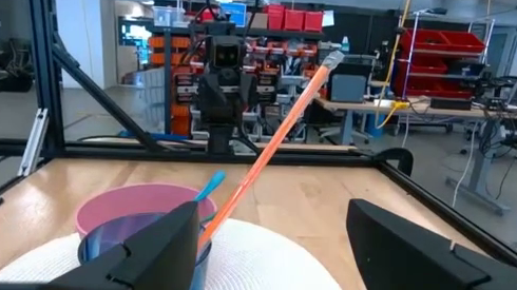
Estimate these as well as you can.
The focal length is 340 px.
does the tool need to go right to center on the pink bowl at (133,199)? no
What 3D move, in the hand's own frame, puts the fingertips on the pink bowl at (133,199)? 5.6 inches to the left, 5.8 inches down, 11.2 inches forward
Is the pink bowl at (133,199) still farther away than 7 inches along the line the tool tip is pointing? yes
